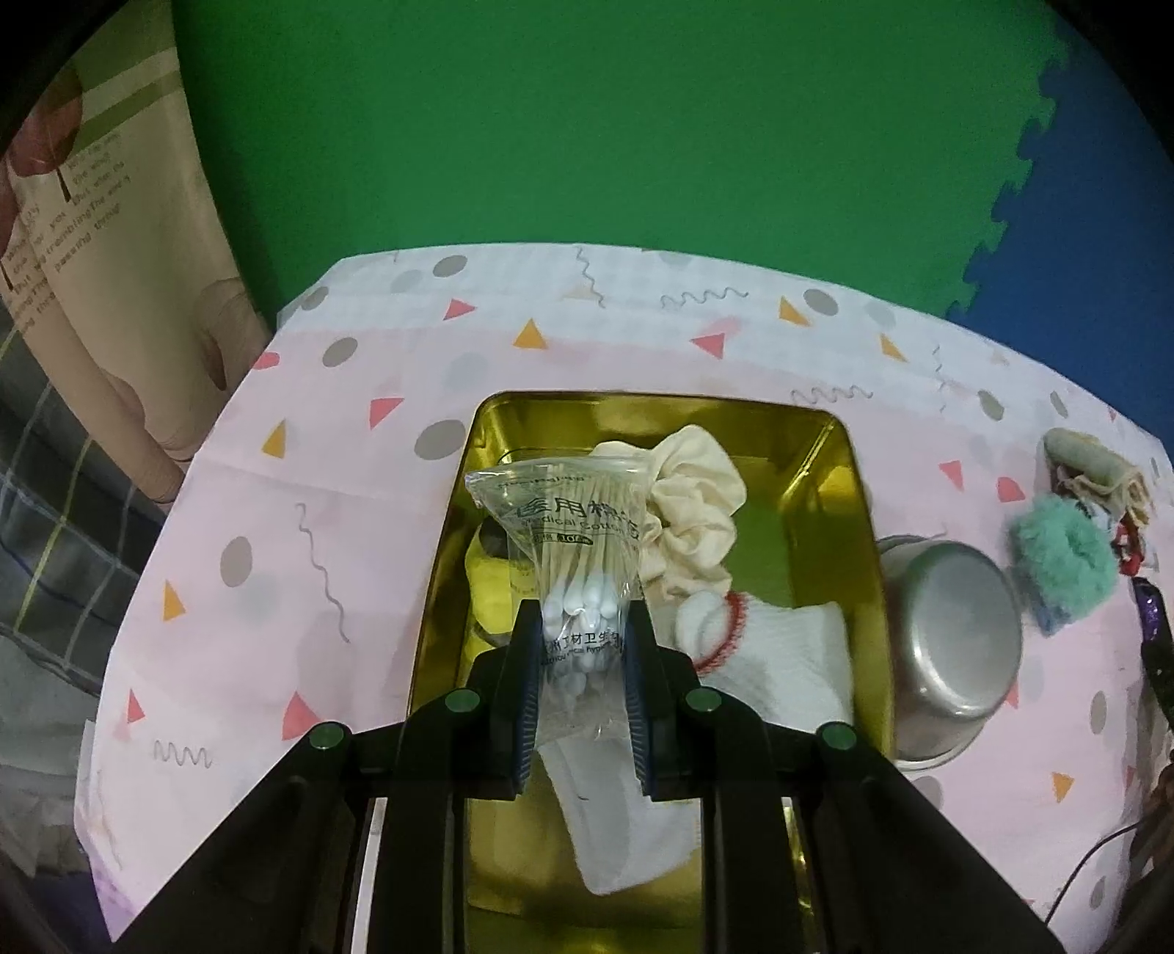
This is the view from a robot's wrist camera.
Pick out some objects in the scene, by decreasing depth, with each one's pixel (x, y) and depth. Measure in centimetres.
- gold metal tray: [797, 467], 22.3 cm
- beige rolled cloth: [688, 529], 18.6 cm
- yellow black object: [488, 577], 17.7 cm
- white sock: [792, 666], 14.4 cm
- white sock: [621, 839], 12.7 cm

